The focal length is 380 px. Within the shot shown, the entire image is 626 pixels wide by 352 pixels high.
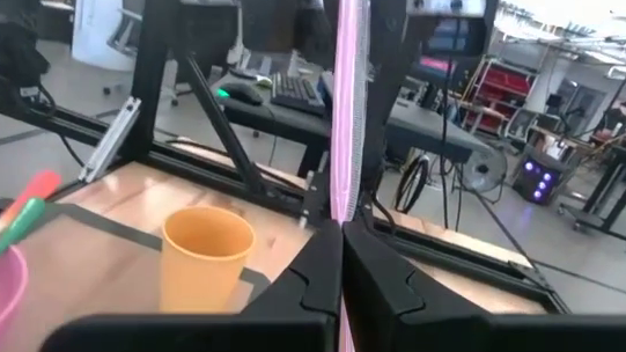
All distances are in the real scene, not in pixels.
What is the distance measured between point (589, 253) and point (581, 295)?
109.1 centimetres

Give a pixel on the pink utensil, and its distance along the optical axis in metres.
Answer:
[341, 210], 0.114 metres

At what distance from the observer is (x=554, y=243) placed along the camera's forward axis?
353.5cm

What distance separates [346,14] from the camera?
12.9 centimetres

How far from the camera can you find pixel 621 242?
4.158 metres

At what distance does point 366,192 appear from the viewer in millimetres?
623

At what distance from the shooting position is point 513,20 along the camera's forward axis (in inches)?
184.14

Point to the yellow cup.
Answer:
(206,256)

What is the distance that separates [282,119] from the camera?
0.959m

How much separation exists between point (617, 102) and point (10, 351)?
5763mm

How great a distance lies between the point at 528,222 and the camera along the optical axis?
384.0 cm

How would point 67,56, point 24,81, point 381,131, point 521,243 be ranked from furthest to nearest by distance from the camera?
point 67,56 → point 521,243 → point 24,81 → point 381,131

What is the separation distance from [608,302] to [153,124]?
10.981 ft

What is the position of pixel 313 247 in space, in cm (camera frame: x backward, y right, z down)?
(-8.6, 0.0, 1.6)

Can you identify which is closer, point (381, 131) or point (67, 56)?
point (381, 131)

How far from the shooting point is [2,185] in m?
1.689

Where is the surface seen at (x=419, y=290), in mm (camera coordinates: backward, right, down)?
(-66, 19, 20)

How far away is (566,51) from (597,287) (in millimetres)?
3072
